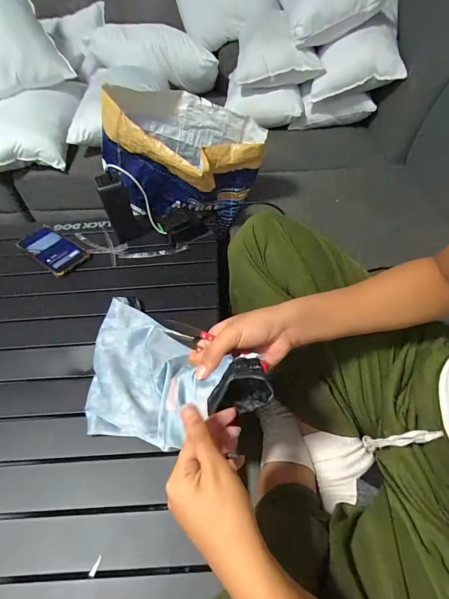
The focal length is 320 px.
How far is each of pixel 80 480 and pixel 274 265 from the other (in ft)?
1.214

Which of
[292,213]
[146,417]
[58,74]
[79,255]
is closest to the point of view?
[146,417]

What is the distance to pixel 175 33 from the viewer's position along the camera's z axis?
1078 mm

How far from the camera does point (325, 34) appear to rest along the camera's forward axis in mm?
879

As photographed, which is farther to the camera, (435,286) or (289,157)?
(289,157)

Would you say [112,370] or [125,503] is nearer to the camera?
[125,503]

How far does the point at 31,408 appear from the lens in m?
0.462

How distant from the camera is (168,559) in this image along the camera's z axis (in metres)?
0.349

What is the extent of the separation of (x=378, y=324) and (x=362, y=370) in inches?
4.85

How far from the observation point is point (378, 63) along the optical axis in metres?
0.896

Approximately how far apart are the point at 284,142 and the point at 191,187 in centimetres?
59.0

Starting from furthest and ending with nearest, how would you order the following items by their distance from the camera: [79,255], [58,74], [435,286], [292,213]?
[58,74] → [292,213] → [79,255] → [435,286]

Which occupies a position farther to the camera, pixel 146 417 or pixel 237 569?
pixel 146 417

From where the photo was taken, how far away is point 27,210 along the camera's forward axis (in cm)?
106.3

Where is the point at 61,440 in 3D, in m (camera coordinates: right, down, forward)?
(-0.221, 0.190, 0.433)

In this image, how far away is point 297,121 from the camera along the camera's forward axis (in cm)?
104.8

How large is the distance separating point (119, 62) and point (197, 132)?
679mm

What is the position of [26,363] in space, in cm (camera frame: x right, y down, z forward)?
(-31.5, 10.2, 51.1)

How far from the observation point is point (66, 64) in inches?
40.31

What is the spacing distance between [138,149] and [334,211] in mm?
503

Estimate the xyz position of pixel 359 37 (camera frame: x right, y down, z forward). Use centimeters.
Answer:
(37.5, -72.8, 89.1)

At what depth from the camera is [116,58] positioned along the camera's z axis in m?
1.141

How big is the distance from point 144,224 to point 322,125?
74.1 cm
